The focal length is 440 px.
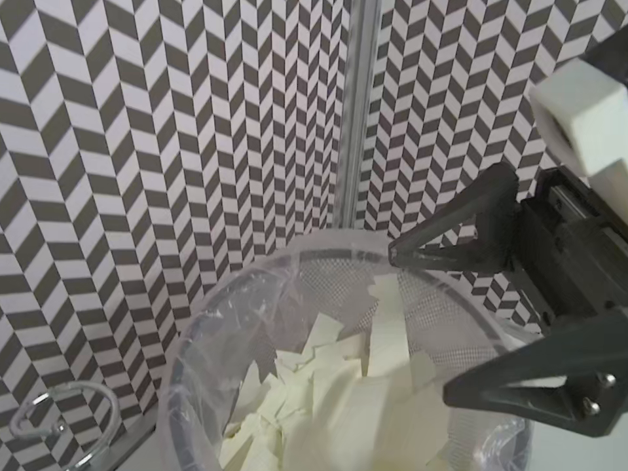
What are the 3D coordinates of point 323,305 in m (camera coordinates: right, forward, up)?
(0.009, 0.388, -0.059)

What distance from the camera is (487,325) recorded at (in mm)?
332

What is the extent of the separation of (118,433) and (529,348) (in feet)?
1.648

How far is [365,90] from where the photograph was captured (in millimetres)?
666

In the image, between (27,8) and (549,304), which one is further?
(27,8)

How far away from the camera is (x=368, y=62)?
25.19 inches

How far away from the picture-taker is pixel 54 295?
38.8 centimetres

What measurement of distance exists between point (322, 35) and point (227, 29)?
0.176 meters

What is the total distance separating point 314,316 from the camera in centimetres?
38.8

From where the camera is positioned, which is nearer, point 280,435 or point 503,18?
point 280,435

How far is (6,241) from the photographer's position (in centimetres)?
33.6

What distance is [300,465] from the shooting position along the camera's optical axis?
0.339 m

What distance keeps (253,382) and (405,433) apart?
0.416 ft

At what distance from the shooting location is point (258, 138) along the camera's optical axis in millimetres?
543

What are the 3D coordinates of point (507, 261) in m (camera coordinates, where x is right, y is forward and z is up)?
(0.117, 0.267, -0.015)

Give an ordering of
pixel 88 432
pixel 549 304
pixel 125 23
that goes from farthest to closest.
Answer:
pixel 88 432 > pixel 125 23 > pixel 549 304

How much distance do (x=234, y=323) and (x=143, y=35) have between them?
23.5 cm

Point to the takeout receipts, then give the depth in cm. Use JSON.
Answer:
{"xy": [334, 432], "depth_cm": 35.7}
